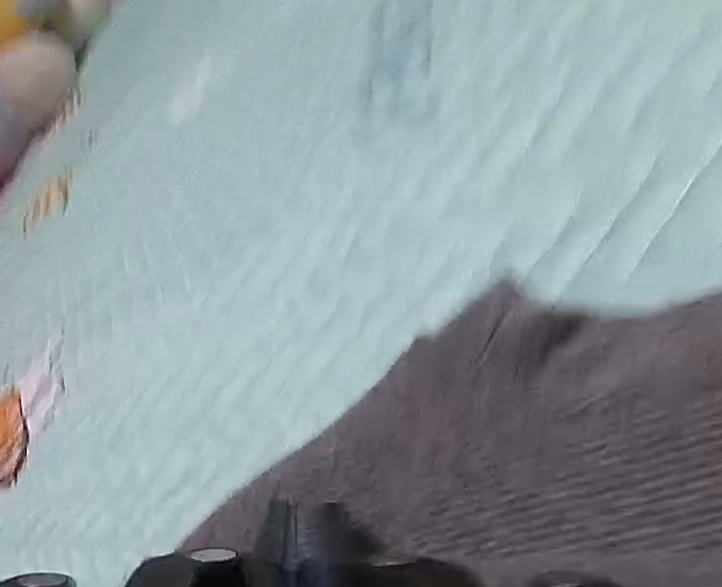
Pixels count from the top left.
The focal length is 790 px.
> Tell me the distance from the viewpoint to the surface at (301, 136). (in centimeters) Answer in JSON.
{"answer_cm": 31.9}
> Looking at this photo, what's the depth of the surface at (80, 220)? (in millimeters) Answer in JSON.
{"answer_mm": 544}
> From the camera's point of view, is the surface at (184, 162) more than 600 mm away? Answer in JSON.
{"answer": false}
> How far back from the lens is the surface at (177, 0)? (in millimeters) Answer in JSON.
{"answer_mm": 767}
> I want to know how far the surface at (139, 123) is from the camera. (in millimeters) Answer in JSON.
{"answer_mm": 566}
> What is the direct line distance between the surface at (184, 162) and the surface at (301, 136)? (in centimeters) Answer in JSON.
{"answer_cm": 12.7}
